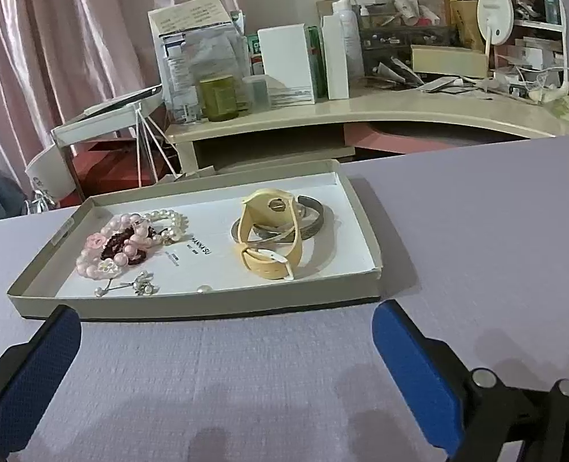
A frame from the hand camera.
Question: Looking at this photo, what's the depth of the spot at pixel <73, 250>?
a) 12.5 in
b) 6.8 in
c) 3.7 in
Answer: a

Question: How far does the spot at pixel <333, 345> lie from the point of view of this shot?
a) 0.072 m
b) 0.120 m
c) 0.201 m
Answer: c

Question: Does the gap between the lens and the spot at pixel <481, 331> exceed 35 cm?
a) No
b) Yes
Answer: a

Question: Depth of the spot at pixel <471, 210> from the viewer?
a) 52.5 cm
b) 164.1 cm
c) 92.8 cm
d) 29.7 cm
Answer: d

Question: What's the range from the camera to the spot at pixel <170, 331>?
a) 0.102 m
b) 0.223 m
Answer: b

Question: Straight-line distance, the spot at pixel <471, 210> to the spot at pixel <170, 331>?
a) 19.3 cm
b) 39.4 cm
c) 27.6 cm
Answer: c

